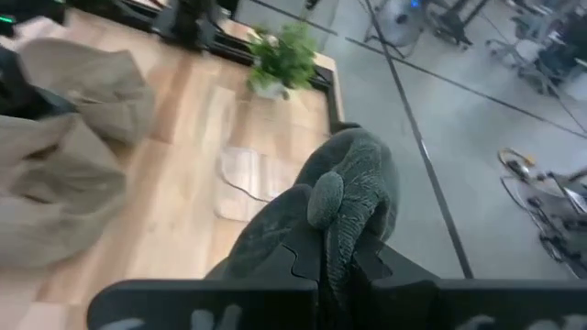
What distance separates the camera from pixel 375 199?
9.5cm

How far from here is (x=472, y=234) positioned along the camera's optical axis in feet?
6.567

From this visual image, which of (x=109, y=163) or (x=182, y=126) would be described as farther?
(x=182, y=126)

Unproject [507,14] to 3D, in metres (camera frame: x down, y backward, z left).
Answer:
(-2.225, -4.320, -3.123)

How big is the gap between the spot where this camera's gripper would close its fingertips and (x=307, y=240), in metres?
0.033

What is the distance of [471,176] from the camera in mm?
2418

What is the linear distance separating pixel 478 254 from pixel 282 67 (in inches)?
76.56

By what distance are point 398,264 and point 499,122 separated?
387.1cm

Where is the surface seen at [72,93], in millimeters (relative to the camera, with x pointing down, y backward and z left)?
(-113, -458, 344)

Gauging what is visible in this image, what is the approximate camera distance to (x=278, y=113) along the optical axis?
660 millimetres

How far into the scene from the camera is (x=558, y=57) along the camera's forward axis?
13.677 ft

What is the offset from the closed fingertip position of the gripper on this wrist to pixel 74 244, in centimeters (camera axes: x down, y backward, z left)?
(7.1, -22.9, 26.2)

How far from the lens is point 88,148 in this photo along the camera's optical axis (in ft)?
1.206

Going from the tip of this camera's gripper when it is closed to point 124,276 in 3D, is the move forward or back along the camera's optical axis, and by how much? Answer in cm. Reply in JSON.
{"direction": "forward", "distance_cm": 26.1}

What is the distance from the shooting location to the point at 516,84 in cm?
410.0

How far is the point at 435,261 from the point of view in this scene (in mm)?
1723

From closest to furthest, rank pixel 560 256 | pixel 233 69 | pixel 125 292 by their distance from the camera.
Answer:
1. pixel 125 292
2. pixel 233 69
3. pixel 560 256

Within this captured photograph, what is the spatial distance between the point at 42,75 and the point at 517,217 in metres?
2.883

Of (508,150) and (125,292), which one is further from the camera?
(508,150)

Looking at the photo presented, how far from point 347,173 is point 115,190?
0.403 metres

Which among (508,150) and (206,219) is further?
(508,150)

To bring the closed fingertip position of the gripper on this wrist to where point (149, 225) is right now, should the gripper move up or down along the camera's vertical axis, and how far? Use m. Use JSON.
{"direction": "down", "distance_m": 0.066}

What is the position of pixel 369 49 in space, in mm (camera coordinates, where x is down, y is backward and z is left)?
(-1201, -3046, -767)

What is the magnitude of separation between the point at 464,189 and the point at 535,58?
3.501m

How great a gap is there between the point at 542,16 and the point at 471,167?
10.890 feet

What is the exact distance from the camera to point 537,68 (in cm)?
435.3

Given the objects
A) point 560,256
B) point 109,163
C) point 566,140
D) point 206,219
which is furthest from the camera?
point 566,140
